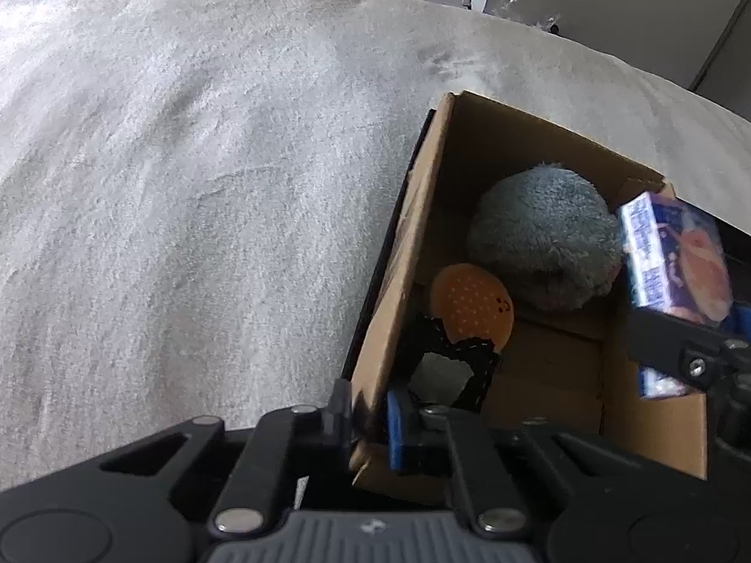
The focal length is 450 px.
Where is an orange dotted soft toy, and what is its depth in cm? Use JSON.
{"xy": [473, 306], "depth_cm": 21.5}
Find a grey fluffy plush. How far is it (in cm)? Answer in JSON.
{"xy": [545, 237], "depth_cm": 20.1}
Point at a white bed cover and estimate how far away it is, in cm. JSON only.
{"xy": [135, 182], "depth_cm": 28.5}
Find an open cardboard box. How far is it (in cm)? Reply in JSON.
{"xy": [407, 267], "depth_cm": 15.1}
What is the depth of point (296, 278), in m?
0.26
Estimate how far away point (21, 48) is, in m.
0.37
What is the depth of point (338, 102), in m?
0.35
